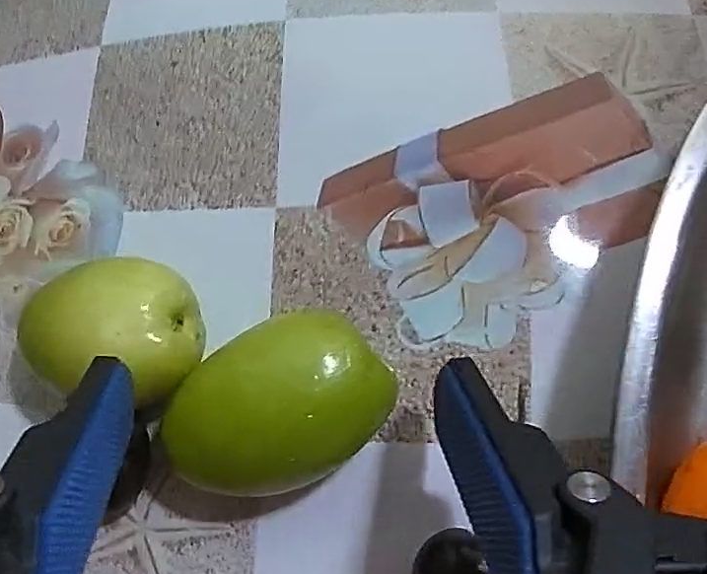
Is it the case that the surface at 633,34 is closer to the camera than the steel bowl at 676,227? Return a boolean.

false

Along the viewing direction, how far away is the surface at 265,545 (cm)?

14.4 cm.

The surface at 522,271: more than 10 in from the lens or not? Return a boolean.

false

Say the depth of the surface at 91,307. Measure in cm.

12.8 cm or so.

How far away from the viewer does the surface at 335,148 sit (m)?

Around 0.165 m.

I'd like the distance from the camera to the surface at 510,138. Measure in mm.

159 mm or so.

